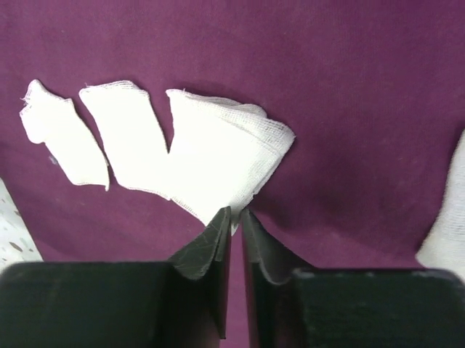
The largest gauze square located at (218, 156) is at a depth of 136 millimetres.
